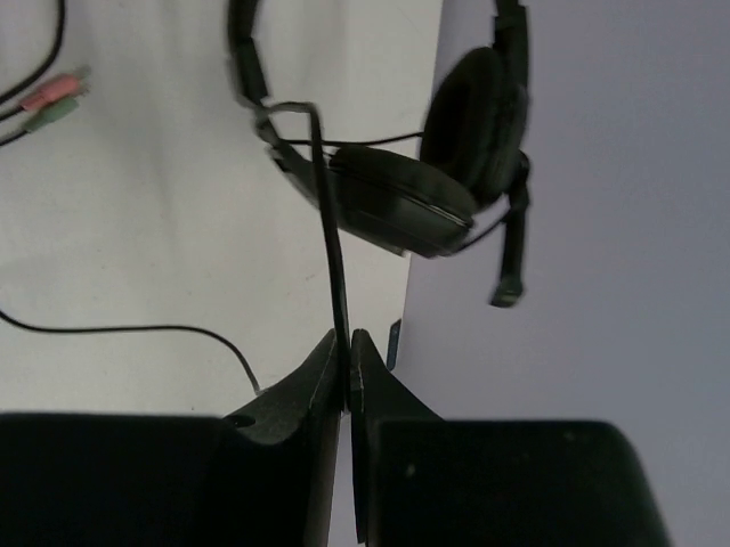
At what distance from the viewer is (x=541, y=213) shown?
57.4 centimetres

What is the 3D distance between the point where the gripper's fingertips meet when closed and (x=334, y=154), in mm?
117

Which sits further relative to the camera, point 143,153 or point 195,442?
point 143,153

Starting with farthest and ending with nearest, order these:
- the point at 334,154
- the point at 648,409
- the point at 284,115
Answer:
1. the point at 648,409
2. the point at 284,115
3. the point at 334,154

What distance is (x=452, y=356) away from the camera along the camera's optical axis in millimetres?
742

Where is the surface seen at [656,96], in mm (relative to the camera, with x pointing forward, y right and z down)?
(459, 303, -192)

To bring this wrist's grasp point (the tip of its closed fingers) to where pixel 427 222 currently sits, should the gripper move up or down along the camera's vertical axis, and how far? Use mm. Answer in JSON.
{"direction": "up", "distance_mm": 46}

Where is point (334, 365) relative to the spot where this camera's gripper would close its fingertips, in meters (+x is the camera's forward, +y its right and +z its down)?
(-0.044, -0.001, 0.003)

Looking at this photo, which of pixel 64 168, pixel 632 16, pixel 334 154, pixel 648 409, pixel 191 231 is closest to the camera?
pixel 334 154

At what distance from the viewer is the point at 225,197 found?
0.391m

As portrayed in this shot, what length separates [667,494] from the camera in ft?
1.968

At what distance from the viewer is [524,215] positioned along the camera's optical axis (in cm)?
25.3

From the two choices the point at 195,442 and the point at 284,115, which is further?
the point at 284,115

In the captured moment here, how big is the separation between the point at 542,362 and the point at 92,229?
581 mm

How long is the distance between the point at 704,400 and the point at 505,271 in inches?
18.45

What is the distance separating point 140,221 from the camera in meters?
0.336

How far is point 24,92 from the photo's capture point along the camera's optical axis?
10.03 inches

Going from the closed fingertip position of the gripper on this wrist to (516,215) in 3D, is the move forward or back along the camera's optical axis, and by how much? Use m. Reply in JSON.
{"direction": "forward", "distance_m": 0.103}

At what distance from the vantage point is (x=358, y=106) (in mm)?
490

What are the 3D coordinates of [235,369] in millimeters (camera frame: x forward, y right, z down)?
(476, -139, 96)

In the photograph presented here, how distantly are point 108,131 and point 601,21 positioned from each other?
1.592ft

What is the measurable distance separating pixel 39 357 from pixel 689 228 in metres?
0.617

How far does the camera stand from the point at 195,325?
1.352ft

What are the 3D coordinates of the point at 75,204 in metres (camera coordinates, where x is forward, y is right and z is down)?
(0.296, -0.194, -0.051)

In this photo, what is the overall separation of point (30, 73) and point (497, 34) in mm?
269

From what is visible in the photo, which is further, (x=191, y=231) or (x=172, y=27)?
(x=191, y=231)

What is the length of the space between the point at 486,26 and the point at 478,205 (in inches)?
15.76
